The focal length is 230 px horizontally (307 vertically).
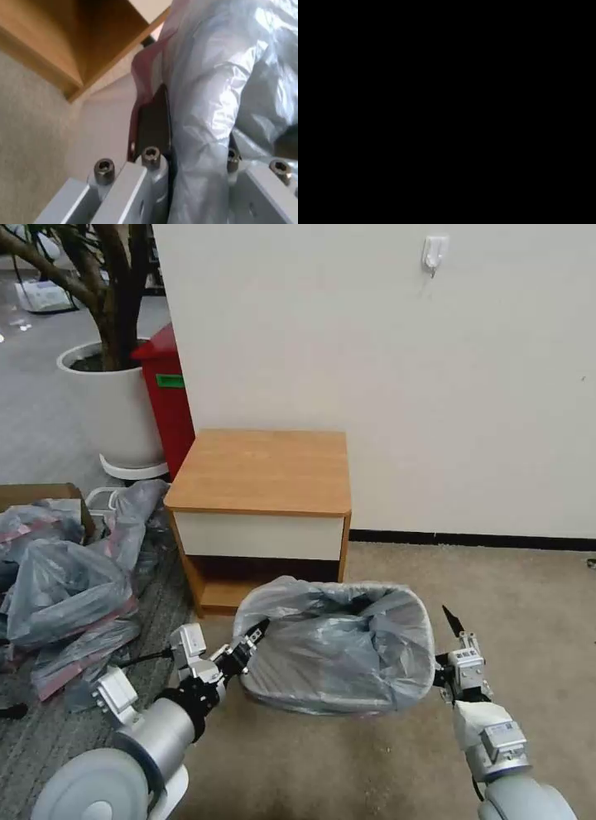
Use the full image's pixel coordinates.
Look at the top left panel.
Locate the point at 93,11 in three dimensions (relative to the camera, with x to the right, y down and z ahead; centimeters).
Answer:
(-15.0, -20.4, 62.6)

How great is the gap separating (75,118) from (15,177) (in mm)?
178

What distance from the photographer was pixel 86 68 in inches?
21.63

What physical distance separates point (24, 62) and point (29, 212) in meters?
0.235

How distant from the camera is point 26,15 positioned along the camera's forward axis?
0.486 meters

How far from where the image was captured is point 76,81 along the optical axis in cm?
53.7

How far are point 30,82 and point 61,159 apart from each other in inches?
5.71

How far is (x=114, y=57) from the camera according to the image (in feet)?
1.554

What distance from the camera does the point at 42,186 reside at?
48.8 centimetres

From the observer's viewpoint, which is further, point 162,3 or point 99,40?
point 99,40

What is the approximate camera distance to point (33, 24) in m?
0.494

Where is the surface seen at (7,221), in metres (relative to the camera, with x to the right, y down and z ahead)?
(-0.252, 0.146, 0.427)

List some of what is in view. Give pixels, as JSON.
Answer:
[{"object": "garbage bag", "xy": [198, 125]}]

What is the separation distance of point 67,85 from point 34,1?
6.12 inches

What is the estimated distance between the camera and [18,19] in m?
0.469

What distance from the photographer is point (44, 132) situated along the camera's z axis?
0.517 meters

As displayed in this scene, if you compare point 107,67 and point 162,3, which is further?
point 107,67

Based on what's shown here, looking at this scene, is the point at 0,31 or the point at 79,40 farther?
the point at 79,40
